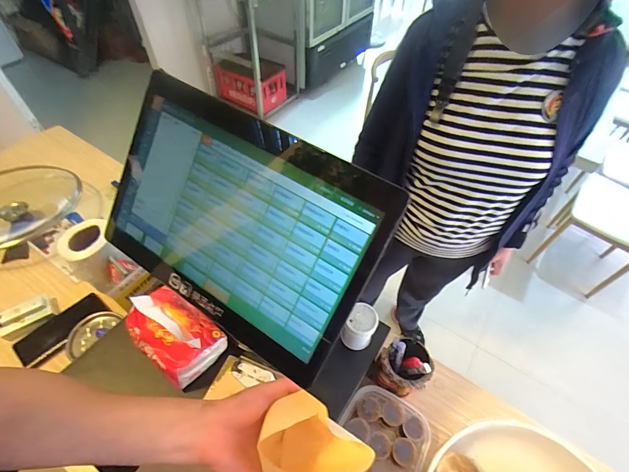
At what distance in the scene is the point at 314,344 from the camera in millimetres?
336

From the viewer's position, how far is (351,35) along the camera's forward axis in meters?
2.19

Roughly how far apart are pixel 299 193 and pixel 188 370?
333 mm

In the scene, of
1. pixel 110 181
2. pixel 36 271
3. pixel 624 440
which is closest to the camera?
pixel 36 271

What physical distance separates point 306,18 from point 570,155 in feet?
6.59

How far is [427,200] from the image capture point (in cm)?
69.7

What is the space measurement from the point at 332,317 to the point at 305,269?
5.6cm

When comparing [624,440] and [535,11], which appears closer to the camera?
[535,11]

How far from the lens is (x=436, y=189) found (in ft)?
2.21

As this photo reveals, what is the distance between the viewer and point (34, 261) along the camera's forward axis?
76.0 centimetres

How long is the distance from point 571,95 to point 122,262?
0.85 meters

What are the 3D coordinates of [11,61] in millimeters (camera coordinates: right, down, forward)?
(-1797, -1034, 2084)

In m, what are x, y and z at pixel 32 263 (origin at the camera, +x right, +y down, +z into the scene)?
(-0.620, 0.061, 0.757)

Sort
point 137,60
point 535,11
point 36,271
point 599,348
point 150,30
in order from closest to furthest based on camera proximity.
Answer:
point 535,11
point 36,271
point 599,348
point 150,30
point 137,60

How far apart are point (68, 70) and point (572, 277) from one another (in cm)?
312.1

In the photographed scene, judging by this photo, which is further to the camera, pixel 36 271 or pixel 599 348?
pixel 599 348

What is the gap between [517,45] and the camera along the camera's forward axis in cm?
56.5

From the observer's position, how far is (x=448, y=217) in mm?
695

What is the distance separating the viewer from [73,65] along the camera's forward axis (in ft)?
6.88

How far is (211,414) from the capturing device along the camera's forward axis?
0.37m

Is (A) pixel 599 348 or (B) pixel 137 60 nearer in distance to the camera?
(A) pixel 599 348

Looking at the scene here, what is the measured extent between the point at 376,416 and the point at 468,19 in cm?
68.5

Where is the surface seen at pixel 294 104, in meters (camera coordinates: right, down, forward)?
(-0.136, -0.939, 2.387)
